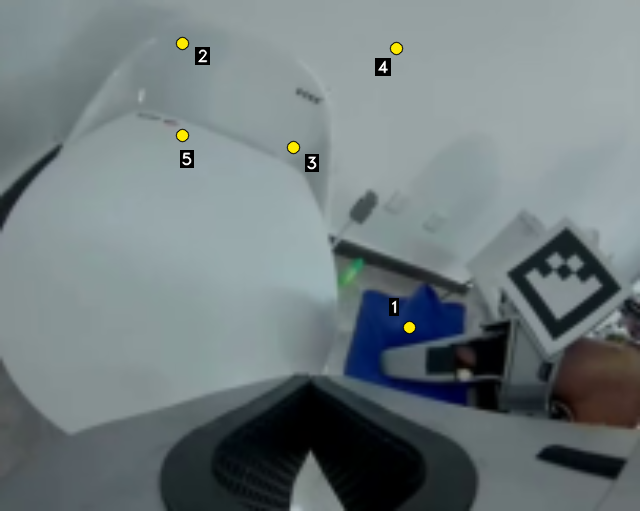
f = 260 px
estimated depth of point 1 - 21.9 cm
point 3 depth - 47.0 cm
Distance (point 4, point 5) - 67.2 cm
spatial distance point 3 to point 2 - 26.8 cm
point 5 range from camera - 32.3 cm
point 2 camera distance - 31.0 cm
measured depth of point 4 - 62.0 cm
